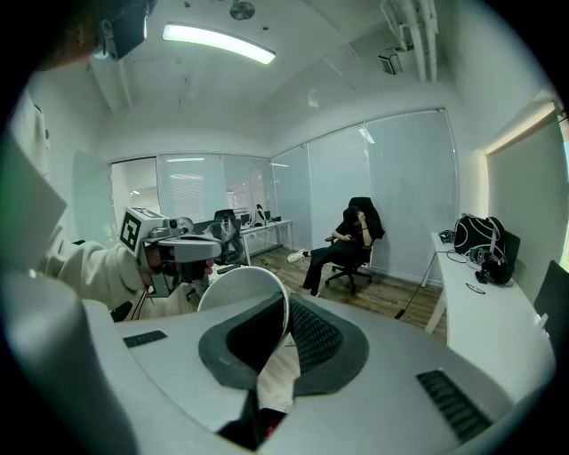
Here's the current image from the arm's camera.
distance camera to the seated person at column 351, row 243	1.53 m
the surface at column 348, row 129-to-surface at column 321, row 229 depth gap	0.84 m
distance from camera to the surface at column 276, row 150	2.94 m
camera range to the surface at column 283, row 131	2.65 m
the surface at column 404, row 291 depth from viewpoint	1.32 m
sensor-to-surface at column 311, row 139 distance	2.25 m
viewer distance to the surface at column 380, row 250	1.82 m
